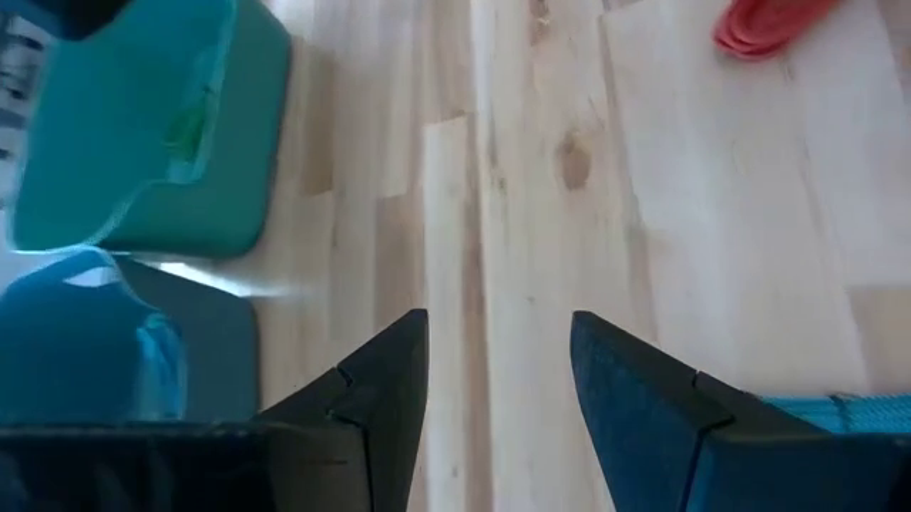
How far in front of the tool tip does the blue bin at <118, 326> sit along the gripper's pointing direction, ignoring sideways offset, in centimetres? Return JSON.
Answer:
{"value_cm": 27.1}
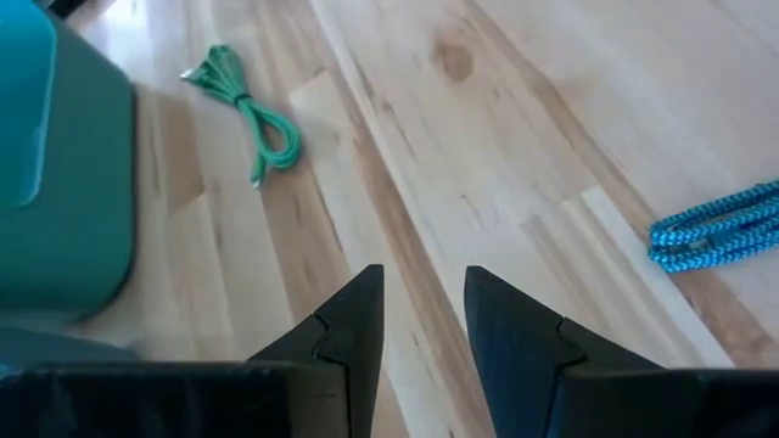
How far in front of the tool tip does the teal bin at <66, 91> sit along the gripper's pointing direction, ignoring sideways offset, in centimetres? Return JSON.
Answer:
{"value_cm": 21.1}
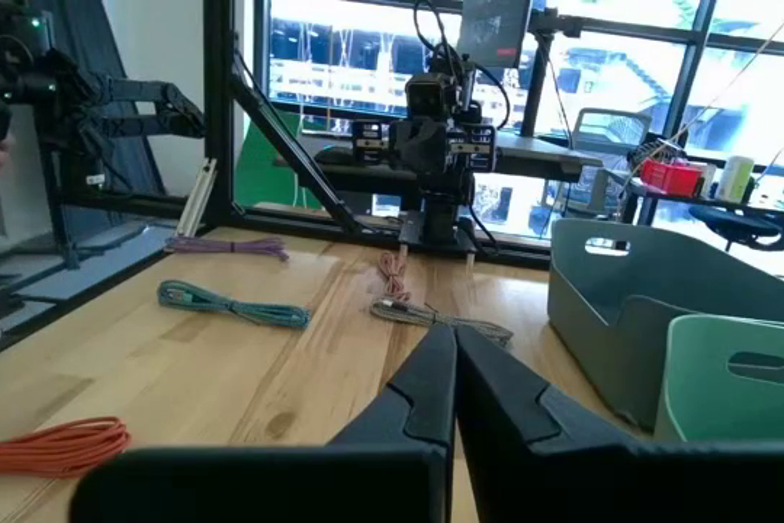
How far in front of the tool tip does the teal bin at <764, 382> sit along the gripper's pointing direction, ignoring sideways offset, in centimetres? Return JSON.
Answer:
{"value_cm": 18.9}
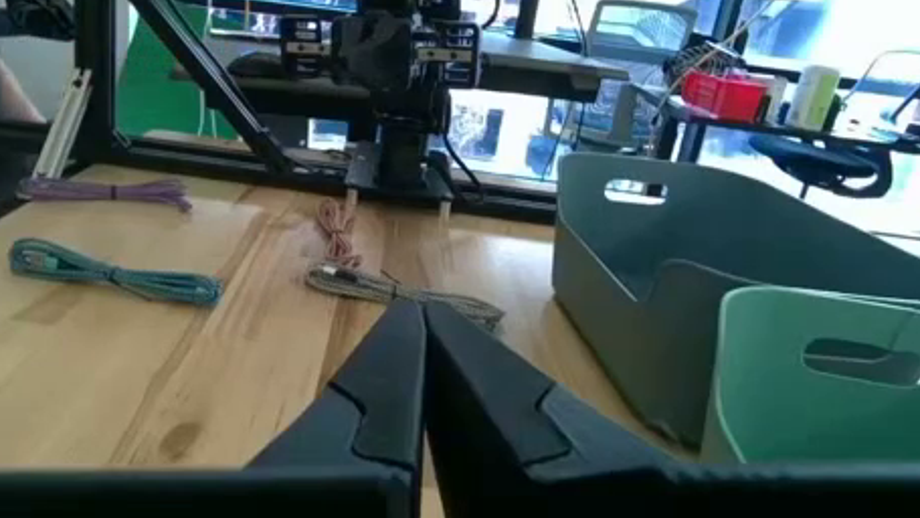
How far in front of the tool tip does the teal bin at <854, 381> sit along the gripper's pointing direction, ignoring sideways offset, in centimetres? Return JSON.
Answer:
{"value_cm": 18.9}
